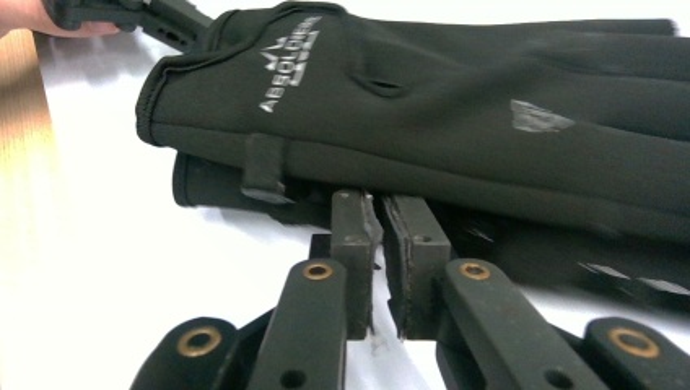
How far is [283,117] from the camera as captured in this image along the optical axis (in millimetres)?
100

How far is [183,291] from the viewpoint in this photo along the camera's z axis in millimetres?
138

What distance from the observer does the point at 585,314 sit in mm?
106

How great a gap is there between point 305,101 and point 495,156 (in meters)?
0.054

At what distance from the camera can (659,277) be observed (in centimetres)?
9.4

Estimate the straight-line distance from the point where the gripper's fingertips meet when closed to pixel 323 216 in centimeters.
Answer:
1.9

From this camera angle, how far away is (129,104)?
0.623 ft

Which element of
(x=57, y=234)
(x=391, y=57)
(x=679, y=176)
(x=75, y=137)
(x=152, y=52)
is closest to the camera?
(x=679, y=176)

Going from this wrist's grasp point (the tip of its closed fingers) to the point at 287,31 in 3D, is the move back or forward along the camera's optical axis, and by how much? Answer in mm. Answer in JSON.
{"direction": "forward", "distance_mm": 21}

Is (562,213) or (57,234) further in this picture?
(57,234)

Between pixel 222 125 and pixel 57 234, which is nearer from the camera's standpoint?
pixel 222 125

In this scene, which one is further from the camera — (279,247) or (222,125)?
(279,247)

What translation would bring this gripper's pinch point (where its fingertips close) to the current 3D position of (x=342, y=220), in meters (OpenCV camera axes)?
(-0.009, 0.000, -0.027)

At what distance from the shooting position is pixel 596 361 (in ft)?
0.181

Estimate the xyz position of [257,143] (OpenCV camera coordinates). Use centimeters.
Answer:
(-2.4, -1.4, 10.0)

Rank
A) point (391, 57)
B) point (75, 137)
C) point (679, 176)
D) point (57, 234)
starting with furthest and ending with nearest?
point (75, 137) > point (57, 234) > point (391, 57) > point (679, 176)

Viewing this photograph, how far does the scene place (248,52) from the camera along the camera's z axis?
127mm

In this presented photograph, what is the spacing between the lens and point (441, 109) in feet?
0.315

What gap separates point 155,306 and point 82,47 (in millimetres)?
178

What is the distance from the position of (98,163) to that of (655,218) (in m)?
0.216

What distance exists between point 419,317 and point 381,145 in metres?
0.045

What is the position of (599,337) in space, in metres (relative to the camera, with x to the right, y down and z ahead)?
(0.040, 0.023, 0.056)

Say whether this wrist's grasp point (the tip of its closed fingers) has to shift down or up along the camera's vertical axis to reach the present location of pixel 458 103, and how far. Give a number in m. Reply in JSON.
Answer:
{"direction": "up", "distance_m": 0.032}

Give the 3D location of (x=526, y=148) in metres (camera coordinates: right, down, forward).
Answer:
(0.047, -0.012, 0.090)

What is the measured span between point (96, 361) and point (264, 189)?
0.099 meters

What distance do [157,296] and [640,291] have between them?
165 mm

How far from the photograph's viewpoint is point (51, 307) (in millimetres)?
140
